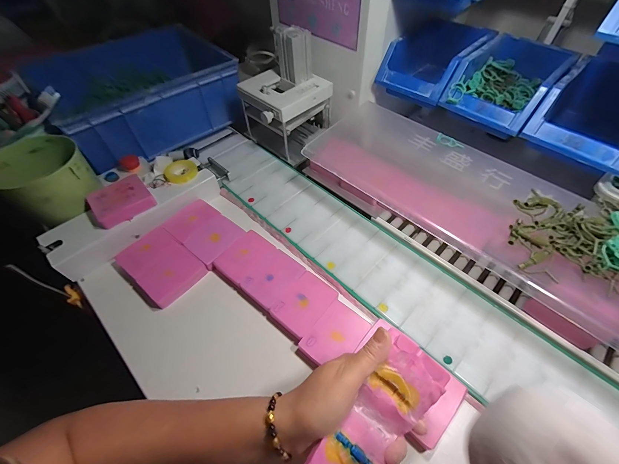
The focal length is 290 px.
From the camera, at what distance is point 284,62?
537mm

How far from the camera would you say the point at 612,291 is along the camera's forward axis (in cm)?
29.0

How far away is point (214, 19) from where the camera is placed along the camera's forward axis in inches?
44.46

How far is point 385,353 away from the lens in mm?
254

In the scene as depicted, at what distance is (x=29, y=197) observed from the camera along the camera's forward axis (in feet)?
1.396

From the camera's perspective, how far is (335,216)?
0.494m

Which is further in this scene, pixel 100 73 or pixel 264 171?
pixel 100 73

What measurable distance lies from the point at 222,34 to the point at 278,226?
3.455ft

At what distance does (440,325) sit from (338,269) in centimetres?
15.4

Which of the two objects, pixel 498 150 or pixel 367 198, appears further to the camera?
pixel 498 150

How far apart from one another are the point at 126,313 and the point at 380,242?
1.487 ft

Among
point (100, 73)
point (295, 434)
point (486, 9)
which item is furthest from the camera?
point (100, 73)

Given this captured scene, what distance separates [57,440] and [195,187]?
0.352 metres

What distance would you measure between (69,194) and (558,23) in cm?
78.7

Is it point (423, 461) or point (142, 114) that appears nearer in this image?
point (423, 461)

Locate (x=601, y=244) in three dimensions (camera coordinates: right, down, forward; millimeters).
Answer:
(313, 13, 300)

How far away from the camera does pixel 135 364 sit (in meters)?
0.551

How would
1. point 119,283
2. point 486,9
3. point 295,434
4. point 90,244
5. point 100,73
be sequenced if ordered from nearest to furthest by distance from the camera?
point 295,434
point 90,244
point 119,283
point 486,9
point 100,73

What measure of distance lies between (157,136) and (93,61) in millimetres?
224

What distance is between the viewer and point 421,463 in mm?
293

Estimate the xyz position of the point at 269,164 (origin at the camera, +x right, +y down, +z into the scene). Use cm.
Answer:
(-7.6, -13.0, 57.6)

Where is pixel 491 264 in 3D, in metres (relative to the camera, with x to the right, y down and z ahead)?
(0.274, 0.049, 0.428)

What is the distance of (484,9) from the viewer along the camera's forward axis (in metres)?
0.571
